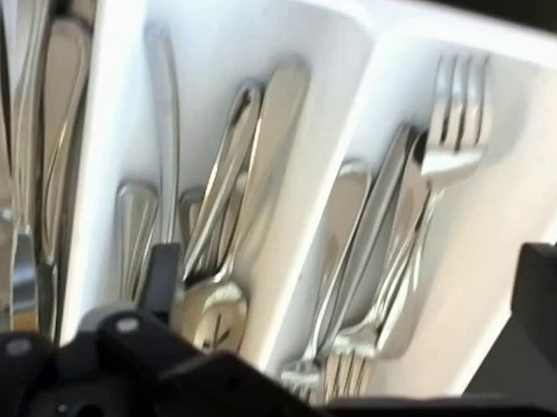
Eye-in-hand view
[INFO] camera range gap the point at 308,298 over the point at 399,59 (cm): 5.9
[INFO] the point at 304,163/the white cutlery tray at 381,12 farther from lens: point at 304,163
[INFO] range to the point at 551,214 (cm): 25.1
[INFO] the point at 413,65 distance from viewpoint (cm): 25.9
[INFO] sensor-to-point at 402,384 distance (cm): 33.6
